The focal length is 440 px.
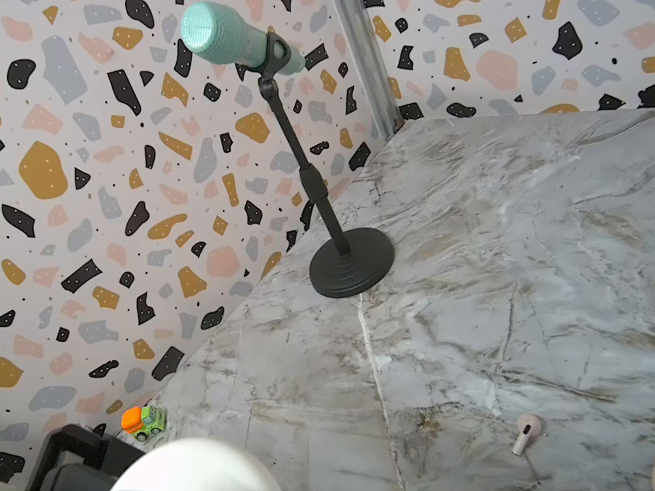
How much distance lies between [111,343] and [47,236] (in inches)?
6.83

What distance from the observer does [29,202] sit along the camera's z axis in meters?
0.499

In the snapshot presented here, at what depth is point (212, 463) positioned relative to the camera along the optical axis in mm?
104

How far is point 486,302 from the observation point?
1.623 feet

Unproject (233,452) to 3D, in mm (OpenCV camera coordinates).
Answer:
(-24, 50, 107)

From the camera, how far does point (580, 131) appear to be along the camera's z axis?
0.641 meters

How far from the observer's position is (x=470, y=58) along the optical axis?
0.740 m

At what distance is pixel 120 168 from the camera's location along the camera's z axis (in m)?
0.572

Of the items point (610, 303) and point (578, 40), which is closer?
point (610, 303)

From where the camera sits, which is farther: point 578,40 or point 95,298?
point 578,40

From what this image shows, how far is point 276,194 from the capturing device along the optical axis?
0.760m

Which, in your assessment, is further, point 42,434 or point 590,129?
point 590,129

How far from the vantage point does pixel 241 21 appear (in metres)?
0.402

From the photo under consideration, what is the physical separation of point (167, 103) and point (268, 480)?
1.974 feet

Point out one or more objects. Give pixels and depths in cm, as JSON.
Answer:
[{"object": "pale pink earbud", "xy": [526, 432], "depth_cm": 37.5}]

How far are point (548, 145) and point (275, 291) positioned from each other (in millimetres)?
394

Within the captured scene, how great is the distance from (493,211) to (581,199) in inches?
3.31

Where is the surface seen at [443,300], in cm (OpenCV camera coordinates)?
(11.9, 5.9, 51.5)
